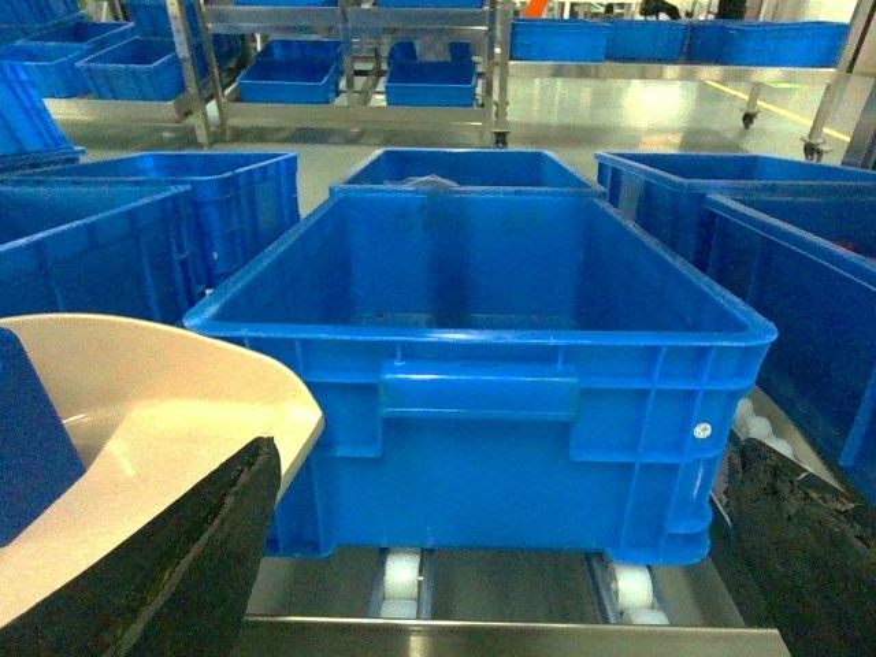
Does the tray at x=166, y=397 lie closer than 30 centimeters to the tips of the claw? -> Yes.
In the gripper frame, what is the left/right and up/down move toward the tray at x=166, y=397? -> Left by 16.4 centimeters, then down by 10.5 centimeters.
